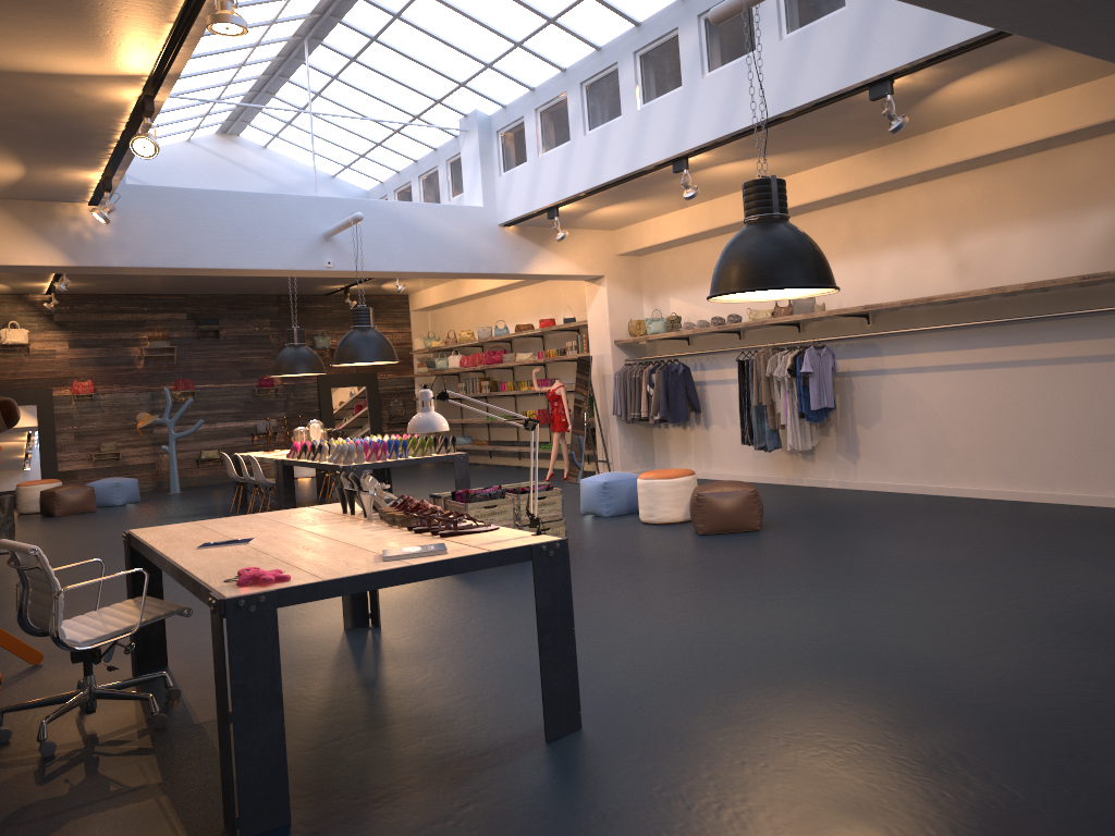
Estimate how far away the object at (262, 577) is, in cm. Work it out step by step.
Opposite edges: (225, 579), (290, 578)
Real size ~ 22.1 cm
Size in pixels = sqrt((290 - 225)**2 + (579 - 578)**2) = 65 px
Focal length ~ 950 px
Depth = focal length * real size / size in pixels = 950 * 22.1 / 65 = 323.0 cm
